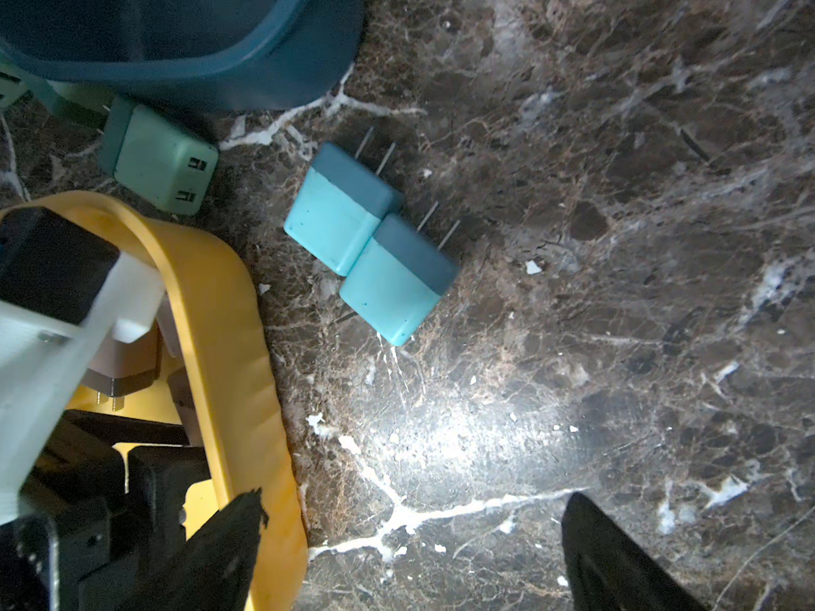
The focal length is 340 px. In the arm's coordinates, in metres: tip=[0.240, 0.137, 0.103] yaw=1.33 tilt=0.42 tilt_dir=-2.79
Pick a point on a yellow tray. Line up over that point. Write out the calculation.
Yellow tray: pixel (204, 272)
Going straight down, the gripper lands at: (451, 390)
Error right in the picture ≈ -0.108 m
Error up in the picture ≈ 0.058 m
Picture right, in the arm's axes = (cos(yaw), sin(yaw)) = (cos(1.33), sin(1.33)) = (0.238, 0.971)
Picture up, in the arm's axes = (-sin(yaw), cos(yaw)) = (-0.971, 0.238)
Move = error right · picture right + error up · picture up = -0.108 · (0.238, 0.971) + 0.058 · (-0.971, 0.238) = (-0.082, -0.091) m
New position = tip + move = (0.240, 0.137) + (-0.082, -0.091) = (0.158, 0.046) m
Length of the move = √((-0.082)² + (-0.091)²) = 0.122 m
Lined up to begin with (within 0.02 m)? 0.122 ≥ 0.02, so no
